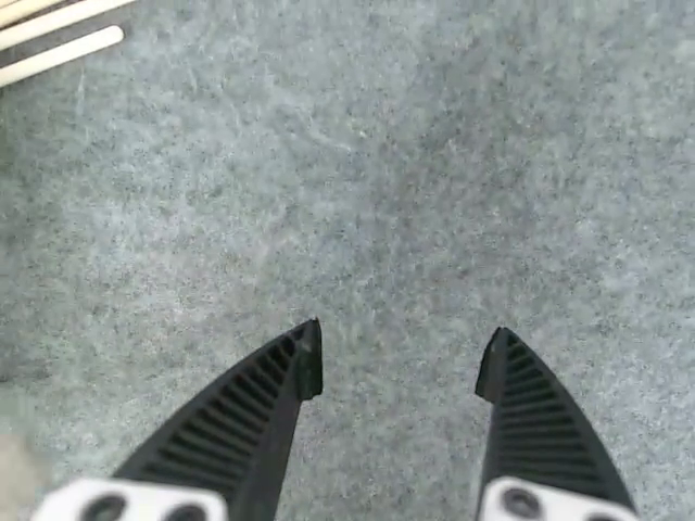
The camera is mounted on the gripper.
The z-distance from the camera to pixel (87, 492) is seven centimetres.
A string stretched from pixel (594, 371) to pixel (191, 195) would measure eighteen centimetres.
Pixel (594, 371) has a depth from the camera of twenty centimetres.
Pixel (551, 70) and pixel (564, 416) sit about fifteen centimetres from each other.
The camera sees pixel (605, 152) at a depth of twenty centimetres.
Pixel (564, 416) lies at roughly nine centimetres from the camera.
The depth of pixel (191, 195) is twenty centimetres.
